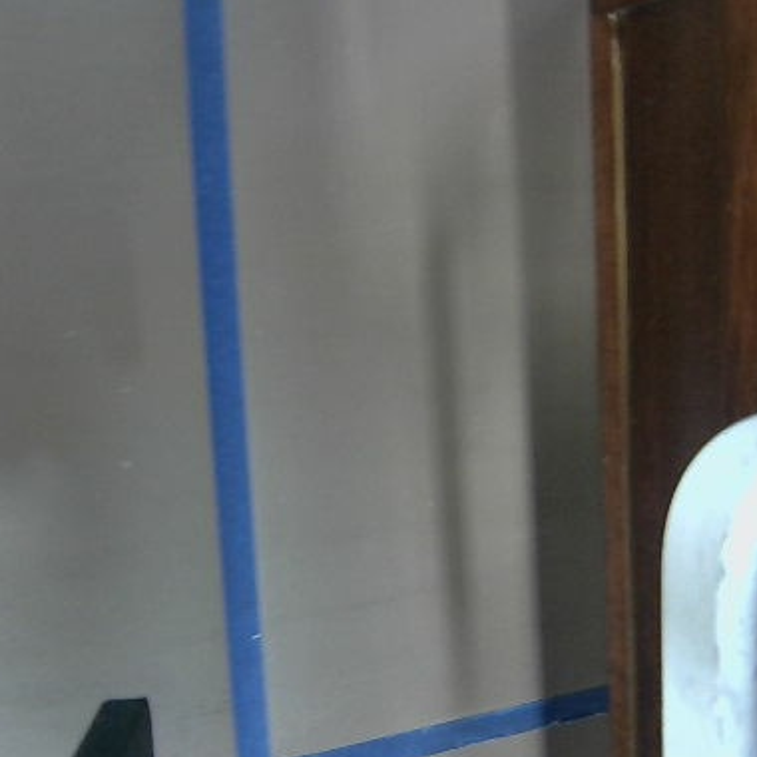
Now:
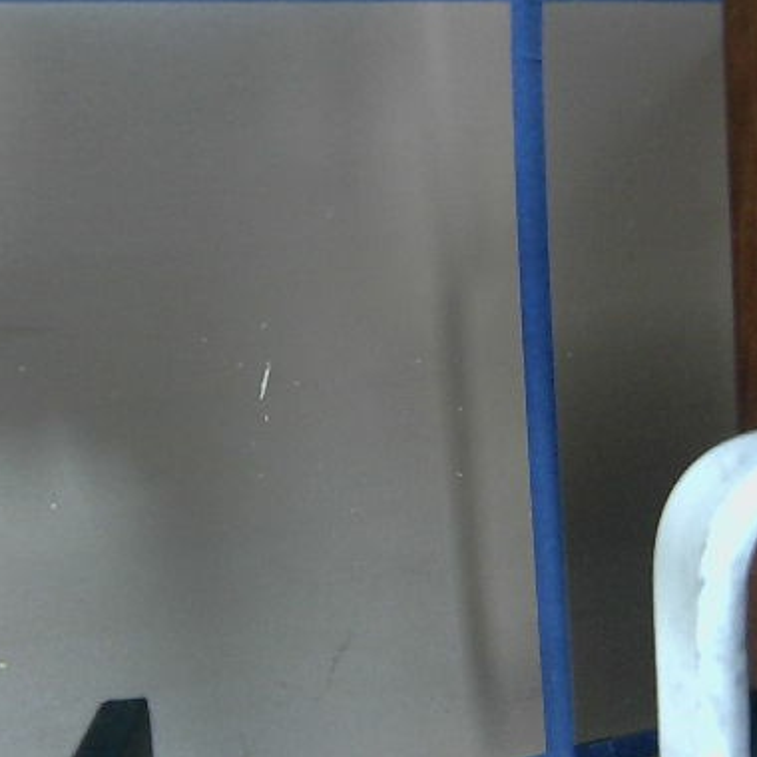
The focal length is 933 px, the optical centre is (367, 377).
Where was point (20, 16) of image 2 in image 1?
out of view
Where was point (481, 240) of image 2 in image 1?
[148, 197]
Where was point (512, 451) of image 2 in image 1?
[192, 439]
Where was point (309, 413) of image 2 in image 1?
out of view
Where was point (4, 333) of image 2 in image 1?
out of view
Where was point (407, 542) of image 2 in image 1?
[63, 540]
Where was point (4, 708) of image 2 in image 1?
out of view
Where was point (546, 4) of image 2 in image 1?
out of view
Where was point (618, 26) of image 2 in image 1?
out of view
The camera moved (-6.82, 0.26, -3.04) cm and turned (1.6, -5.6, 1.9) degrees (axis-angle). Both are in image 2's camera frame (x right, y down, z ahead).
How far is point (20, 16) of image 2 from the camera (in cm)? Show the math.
In image 1: out of view, so can't triangulate
Estimated depth ≈ 23.3 cm
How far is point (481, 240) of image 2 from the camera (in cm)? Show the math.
In image 1: (148, 197)
Lens distortion: small
Without the rotation = (148, 197) rotated by (-1.6, 5.6, -1.9) degrees = (238, 233)
Disparity in x = 238 - 481 = -243 px
Pixels from centre = 238 - 367 = -129 px
Depth = (focal length · move right - pixels from centre · move ahead) / disparity = (933 · (-6.82) - (-129) · (-3.04)) / (-243) = (-6363.06 - 392.16) / (-243) = -6755.22 / (-243) = 27.8 cm
